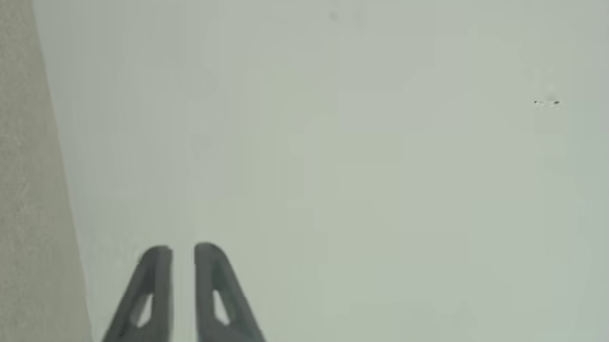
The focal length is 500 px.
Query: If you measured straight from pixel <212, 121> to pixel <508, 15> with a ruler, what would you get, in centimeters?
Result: They're about 32.7 cm apart.
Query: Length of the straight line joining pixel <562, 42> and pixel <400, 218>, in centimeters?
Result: Around 26.0 cm.
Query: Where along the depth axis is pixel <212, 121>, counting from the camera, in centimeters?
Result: Approximately 58.7 cm.
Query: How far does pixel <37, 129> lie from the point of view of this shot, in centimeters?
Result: 33.4 cm, roughly.
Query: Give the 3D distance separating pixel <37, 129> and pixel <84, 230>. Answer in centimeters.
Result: About 33.3 cm.
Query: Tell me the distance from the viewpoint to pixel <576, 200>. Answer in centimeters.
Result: The depth is 69.2 cm.
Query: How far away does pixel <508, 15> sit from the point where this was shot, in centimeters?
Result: Approximately 57.0 cm.
